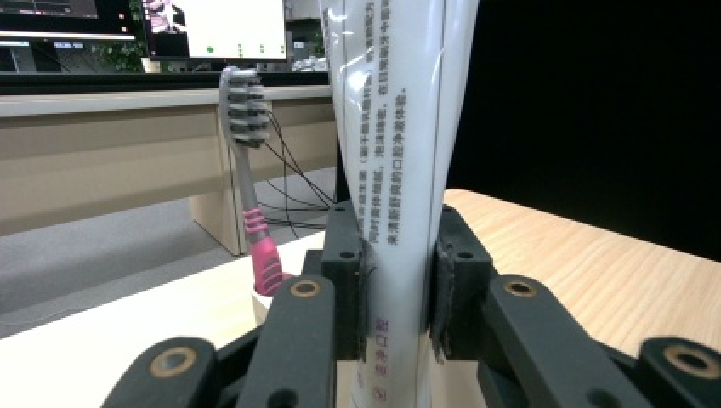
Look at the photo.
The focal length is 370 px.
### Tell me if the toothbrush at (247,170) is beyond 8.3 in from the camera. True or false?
False

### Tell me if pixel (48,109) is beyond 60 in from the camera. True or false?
False

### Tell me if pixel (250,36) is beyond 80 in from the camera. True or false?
False

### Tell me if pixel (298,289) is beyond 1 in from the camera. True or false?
True

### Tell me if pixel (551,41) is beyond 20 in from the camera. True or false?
True

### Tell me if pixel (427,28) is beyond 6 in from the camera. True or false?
False

